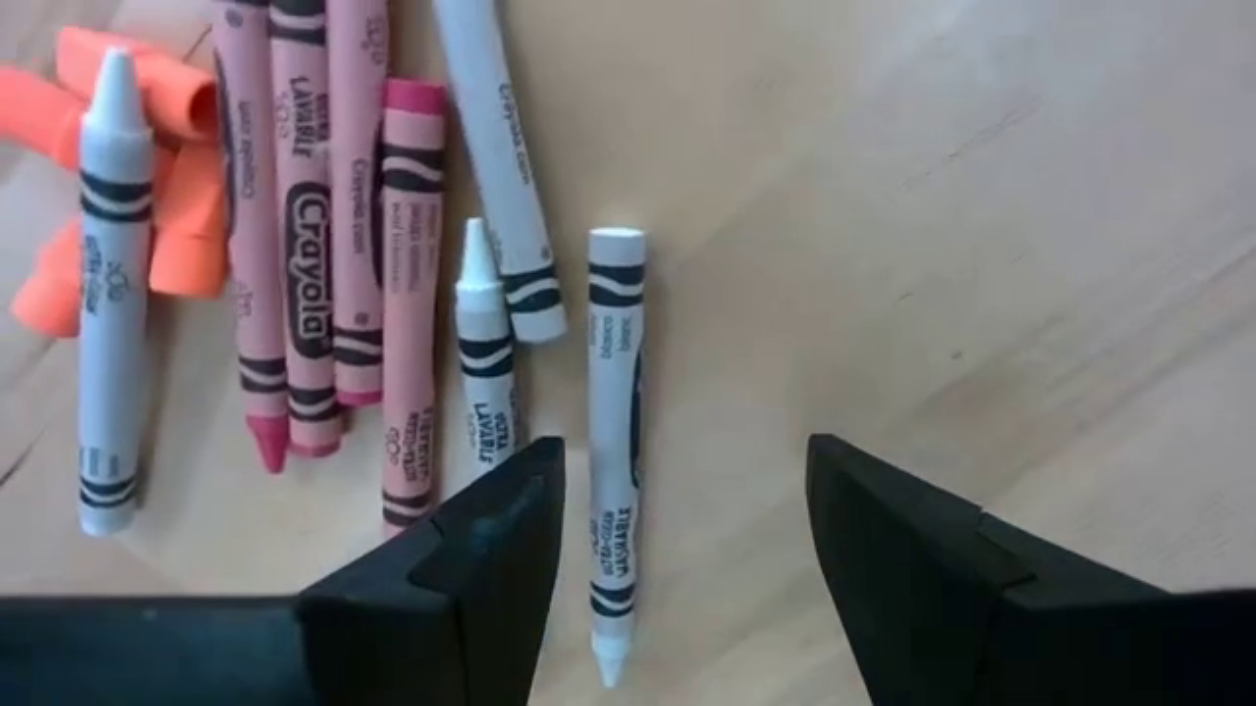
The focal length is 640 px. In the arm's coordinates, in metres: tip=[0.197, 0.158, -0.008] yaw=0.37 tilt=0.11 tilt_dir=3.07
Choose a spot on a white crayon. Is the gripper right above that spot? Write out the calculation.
White crayon: pixel (619, 450)
Going straight down, the gripper lands at: (691, 454)
Gap right in the image ≈ -0.013 m
Gap up in the image ≈ 0.003 m
Image right, in the arm's axes = (cos(yaw), sin(yaw)) = (cos(0.37), sin(0.37)) = (0.932, 0.362)
Image up, in the arm's axes = (-sin(yaw), cos(yaw)) = (-0.362, 0.932)
Move = gap right · image right + gap up · image up = -0.013 · (0.932, 0.362) + 0.003 · (-0.362, 0.932) = (-0.013, -0.002) m
New position = tip + move = (0.197, 0.158) + (-0.013, -0.002) = (0.184, 0.156) m
Distance to move = √((-0.013)² + (-0.002)²) = 0.013 m
Lined up (within 0.02 m)? 0.013 < 0.02, so yes
